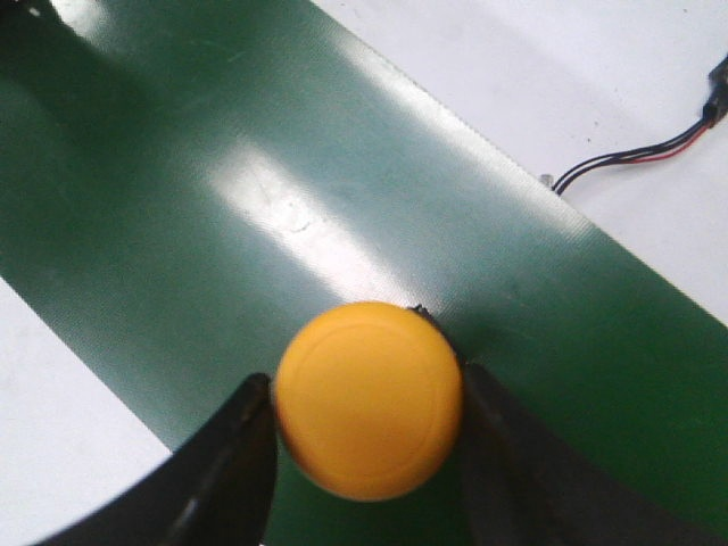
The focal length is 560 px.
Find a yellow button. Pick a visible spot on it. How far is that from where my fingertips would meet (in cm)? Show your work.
Where the fingertips would meet: at (375, 413), depth ≈ 11.7 cm
Yellow button: at (370, 383), depth ≈ 10.8 cm
Ahead = object depth - fingertip depth = 10.8 - 11.7 = -0.9 cm
Right of the fingertips ≈ -0.1 cm
Down from the fingertips ≈ -0.8 cm
Straight-line distance = √(ahead² + right² + down²) = √((-0.9)² + (-0.1)² + (-0.8)²) = 1.2 cm
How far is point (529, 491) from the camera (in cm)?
7.3
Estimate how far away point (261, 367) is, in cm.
19.0
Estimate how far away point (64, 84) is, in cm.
21.2
